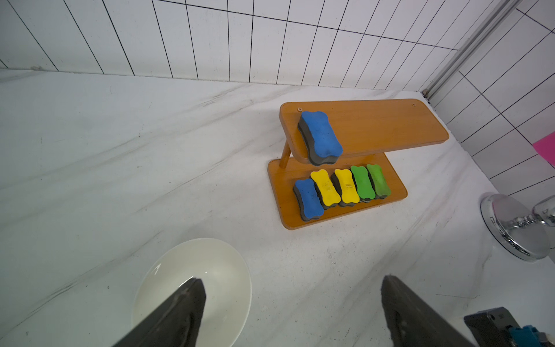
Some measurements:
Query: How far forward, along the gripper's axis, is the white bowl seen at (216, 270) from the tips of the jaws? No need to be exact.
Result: 12 centimetres
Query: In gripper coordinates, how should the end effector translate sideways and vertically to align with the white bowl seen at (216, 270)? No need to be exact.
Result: 10 centimetres to the left and 14 centimetres down
